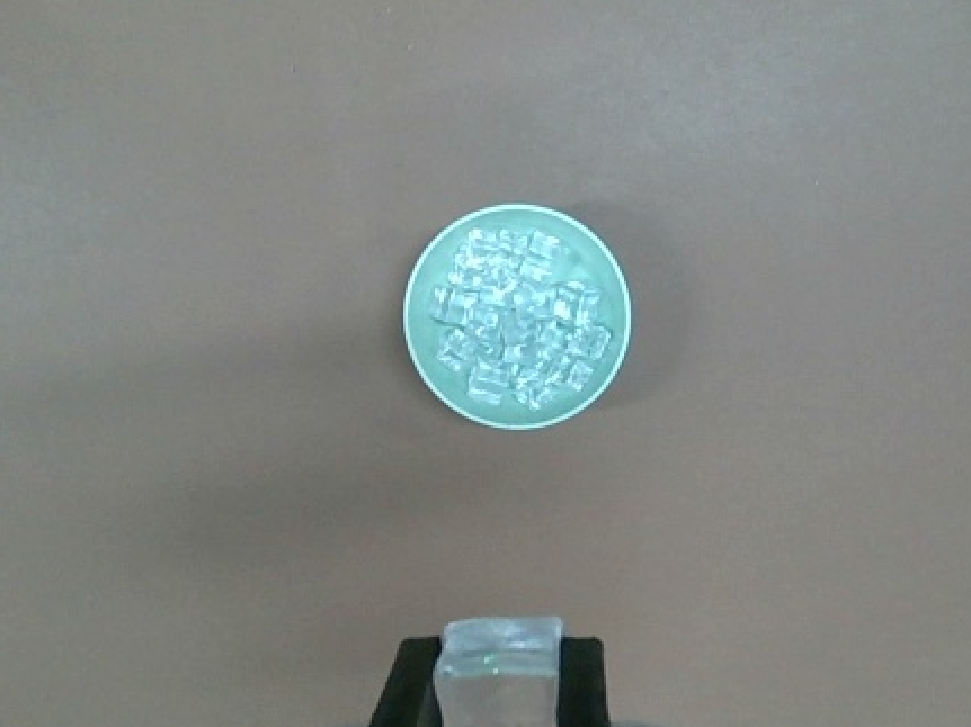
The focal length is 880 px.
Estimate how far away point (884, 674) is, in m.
0.613
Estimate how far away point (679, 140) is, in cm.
54.3
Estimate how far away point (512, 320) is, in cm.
54.5
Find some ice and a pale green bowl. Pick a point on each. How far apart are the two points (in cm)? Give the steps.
Ice: pixel (494, 680), depth ≈ 14.5 cm
Pale green bowl: pixel (589, 262), depth ≈ 53.7 cm
Offset in the image plane ≈ 12.1 cm
Depth offset = 53.7 − 14.5 = 39.2 cm
Distance = √(offset in the image plane² + depth offset²) = √(12.1² + 39.2²) = 41.0 cm
